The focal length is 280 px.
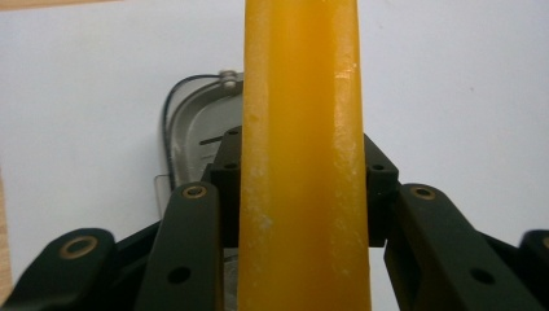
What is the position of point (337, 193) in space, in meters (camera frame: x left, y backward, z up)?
(-0.016, -0.073, -0.010)

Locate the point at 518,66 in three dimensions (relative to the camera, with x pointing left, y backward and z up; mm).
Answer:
(-235, -269, 86)

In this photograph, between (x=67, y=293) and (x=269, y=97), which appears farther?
(x=269, y=97)

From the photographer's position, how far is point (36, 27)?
0.597 feet

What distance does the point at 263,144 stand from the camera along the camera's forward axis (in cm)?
7.6

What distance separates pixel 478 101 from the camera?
0.25m

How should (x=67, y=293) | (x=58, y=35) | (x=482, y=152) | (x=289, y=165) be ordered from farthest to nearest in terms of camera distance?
(x=482, y=152)
(x=58, y=35)
(x=289, y=165)
(x=67, y=293)

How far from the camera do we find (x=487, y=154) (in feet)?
0.77

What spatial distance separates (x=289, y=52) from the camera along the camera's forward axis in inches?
3.06

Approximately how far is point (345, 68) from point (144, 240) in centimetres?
7.1

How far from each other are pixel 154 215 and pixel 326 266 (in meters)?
0.13

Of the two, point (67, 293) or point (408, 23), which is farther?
point (408, 23)

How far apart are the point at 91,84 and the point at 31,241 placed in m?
0.10

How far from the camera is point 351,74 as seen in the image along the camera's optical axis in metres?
0.08

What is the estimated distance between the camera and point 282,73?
3.04 inches

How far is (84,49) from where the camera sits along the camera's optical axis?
186mm

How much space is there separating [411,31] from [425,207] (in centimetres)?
23.7

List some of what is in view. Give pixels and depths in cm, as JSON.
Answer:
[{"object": "metal dish", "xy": [194, 132], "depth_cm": 16.2}]
